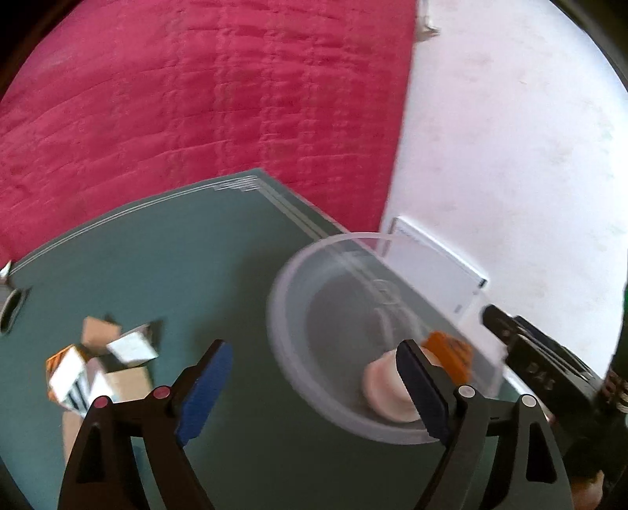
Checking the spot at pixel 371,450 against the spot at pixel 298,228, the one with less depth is the spot at pixel 371,450.
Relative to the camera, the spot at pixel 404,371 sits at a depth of 9.6 cm.
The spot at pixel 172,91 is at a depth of 27.8 cm.
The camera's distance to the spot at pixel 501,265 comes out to 57.0 cm.
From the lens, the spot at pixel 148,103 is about 26.6 cm away.
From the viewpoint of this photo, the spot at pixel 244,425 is 14.2 cm away.
